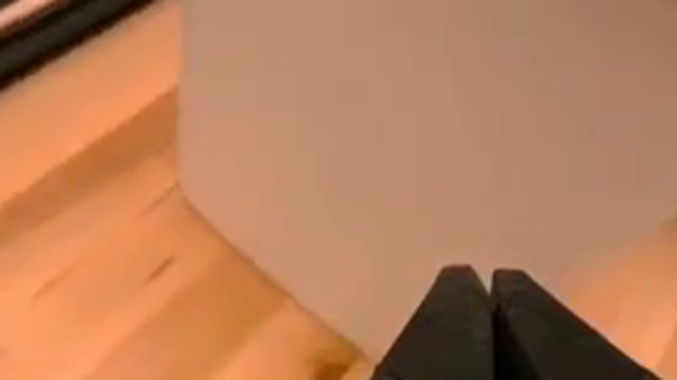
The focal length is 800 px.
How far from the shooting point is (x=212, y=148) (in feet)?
1.195

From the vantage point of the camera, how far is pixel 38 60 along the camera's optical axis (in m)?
0.441

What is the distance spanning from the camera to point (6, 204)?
0.399 m

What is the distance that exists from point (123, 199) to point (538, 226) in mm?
236

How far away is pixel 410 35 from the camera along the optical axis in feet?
0.765

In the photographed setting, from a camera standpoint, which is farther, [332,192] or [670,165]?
[332,192]

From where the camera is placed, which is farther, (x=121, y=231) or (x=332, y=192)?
(x=121, y=231)

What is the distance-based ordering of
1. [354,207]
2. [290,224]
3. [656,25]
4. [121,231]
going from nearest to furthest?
[656,25]
[354,207]
[290,224]
[121,231]

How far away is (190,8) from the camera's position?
30.8 cm

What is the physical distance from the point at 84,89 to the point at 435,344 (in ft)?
1.305

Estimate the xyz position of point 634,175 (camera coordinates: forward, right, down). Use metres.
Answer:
(0.214, 0.082, -0.004)

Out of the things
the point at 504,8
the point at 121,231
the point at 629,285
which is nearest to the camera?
the point at 504,8

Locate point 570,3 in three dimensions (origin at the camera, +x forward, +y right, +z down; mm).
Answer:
(187, 56, -45)

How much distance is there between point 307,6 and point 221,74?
0.074 metres

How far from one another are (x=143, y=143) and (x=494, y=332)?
1.223 ft

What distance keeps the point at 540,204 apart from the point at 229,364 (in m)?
0.195

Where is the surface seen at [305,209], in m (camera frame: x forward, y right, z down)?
(0.342, -0.013, 0.008)

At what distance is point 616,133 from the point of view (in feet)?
0.681

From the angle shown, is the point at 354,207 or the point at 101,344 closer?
the point at 354,207

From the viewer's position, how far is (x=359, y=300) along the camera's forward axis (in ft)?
1.198

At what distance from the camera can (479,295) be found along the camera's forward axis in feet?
0.308

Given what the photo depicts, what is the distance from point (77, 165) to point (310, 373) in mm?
159

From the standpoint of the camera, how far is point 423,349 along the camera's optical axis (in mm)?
78
